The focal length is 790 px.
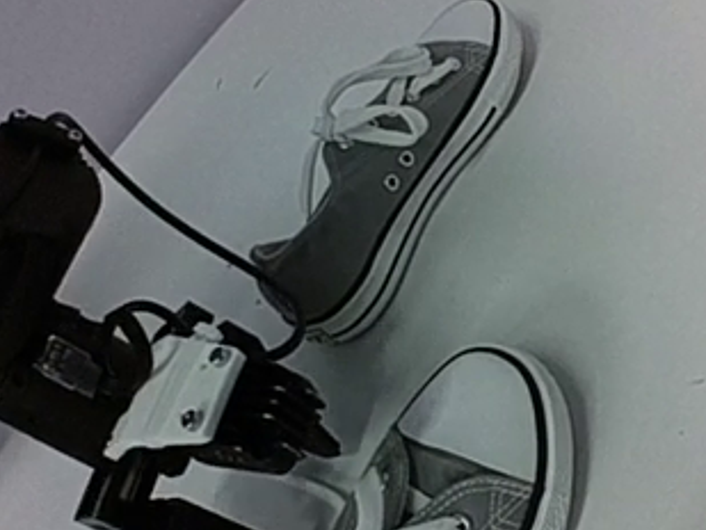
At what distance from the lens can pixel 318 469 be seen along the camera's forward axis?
39.2 centimetres

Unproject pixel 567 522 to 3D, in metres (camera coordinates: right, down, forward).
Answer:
(0.085, 0.103, 0.296)

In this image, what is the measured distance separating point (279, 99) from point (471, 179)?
0.788ft

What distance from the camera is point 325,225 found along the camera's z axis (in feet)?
1.339

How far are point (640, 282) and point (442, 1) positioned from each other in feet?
1.104

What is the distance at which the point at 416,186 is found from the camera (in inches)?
17.26

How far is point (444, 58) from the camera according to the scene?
0.457m

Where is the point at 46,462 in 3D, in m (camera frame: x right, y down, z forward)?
(-0.222, 0.137, 0.526)

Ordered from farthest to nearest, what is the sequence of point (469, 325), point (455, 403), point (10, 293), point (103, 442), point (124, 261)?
point (124, 261) → point (469, 325) → point (455, 403) → point (103, 442) → point (10, 293)

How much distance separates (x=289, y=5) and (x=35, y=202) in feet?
1.754

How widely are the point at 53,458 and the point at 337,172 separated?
294 millimetres

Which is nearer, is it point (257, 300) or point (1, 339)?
point (1, 339)

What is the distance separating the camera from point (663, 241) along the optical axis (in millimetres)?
359

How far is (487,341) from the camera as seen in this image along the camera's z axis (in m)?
0.382

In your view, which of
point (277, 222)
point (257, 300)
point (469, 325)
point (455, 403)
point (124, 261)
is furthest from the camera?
point (124, 261)

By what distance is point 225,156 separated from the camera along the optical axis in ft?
2.071

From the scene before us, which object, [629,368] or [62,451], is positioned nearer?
[62,451]

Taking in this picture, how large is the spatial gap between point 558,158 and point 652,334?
0.134 m

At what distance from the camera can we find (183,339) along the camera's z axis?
305 millimetres

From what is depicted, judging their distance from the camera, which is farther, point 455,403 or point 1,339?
point 455,403

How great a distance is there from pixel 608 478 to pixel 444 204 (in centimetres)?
20.2

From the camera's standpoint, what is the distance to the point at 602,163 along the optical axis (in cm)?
41.0

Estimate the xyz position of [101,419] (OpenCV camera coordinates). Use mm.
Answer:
(-99, 59, 295)
